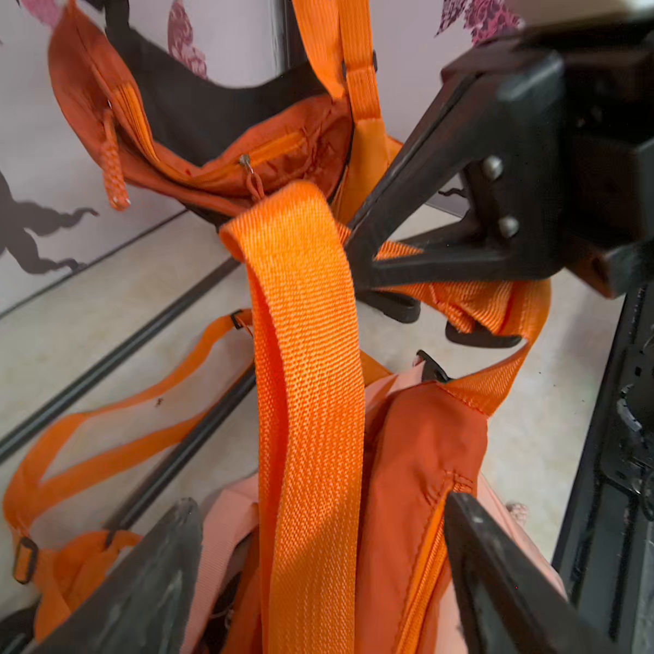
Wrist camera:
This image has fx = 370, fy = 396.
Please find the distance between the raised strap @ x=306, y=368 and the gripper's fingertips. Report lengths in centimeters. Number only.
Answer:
3.8
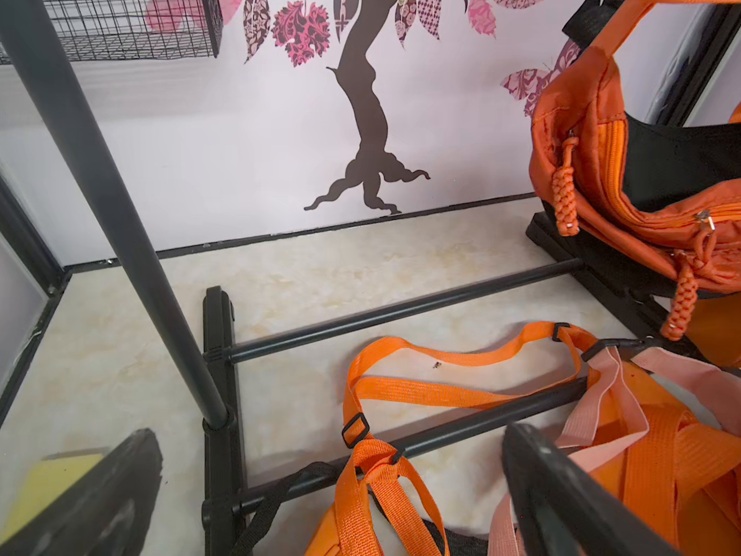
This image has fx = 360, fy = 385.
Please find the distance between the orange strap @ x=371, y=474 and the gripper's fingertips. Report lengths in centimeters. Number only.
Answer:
26.4
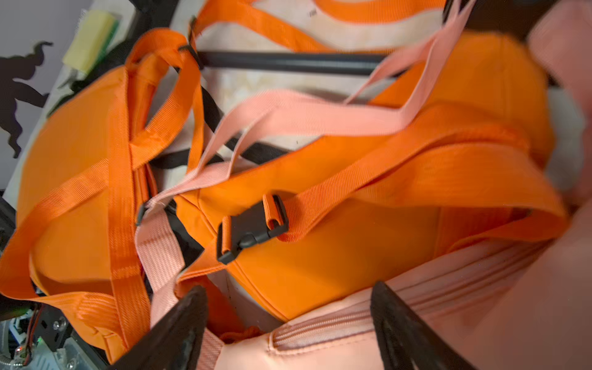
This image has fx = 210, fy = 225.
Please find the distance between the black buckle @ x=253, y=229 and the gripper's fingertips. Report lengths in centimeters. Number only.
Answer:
8.1
